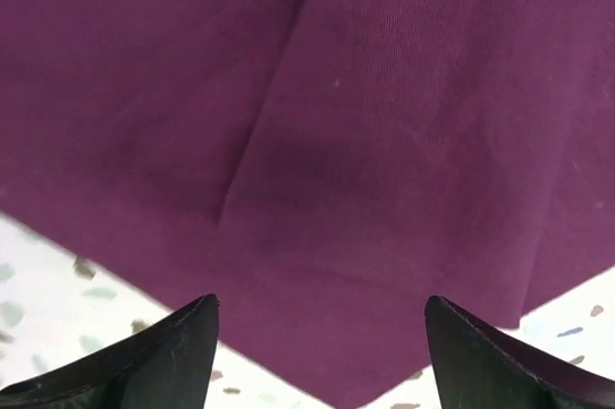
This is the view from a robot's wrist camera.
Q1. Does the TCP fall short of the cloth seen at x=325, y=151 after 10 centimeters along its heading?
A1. No

